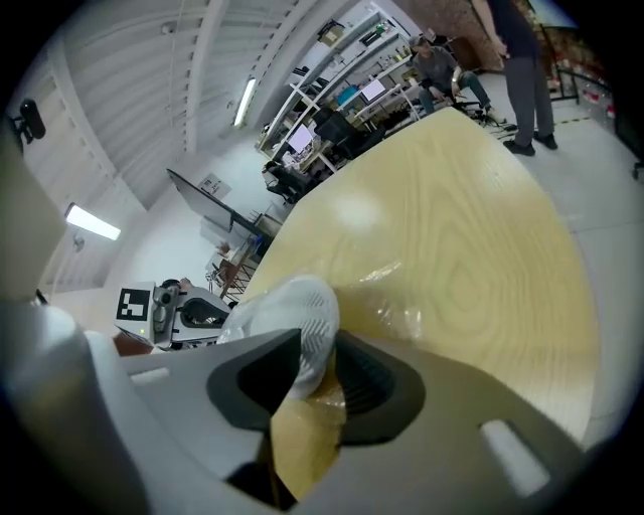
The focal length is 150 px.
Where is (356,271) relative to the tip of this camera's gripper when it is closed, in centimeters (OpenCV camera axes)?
(4.6, -3.7, 5.6)

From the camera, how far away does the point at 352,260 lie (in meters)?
0.18

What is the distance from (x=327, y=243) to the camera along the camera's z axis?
0.24m

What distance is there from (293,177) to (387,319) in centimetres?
257.3

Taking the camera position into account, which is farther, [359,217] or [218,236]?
[218,236]

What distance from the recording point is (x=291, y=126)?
2.87 metres

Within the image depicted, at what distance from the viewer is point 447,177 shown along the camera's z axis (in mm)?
128

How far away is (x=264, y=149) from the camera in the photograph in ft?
11.14

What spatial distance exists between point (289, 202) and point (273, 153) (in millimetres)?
1470

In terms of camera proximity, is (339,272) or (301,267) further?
(301,267)

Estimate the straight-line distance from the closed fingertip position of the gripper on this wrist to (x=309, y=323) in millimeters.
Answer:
3

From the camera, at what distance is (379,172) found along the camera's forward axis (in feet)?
0.82

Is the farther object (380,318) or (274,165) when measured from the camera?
(274,165)

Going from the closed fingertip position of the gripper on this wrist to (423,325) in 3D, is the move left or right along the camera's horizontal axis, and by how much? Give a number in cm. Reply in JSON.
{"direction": "right", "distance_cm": 7.5}

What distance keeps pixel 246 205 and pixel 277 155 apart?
164.2 centimetres

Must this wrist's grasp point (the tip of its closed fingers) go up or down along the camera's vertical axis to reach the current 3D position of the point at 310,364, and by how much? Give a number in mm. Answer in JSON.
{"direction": "down", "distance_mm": 25}

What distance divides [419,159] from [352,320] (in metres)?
0.24

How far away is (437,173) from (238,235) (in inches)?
106.27

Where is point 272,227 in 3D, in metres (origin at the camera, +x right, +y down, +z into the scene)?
(-1.019, -0.594, 3.081)

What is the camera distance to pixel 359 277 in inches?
6.07

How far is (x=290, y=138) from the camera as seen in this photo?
264.3cm

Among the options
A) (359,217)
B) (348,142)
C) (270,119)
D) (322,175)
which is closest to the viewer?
(359,217)

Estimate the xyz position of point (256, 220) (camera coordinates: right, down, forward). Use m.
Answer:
(-1.313, -0.719, 2.912)

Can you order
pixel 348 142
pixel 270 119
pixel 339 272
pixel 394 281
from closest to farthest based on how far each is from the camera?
pixel 394 281 → pixel 339 272 → pixel 348 142 → pixel 270 119

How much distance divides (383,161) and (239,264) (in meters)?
1.16

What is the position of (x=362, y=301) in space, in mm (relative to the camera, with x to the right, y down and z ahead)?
(39, 42, 134)

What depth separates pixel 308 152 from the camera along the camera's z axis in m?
2.63
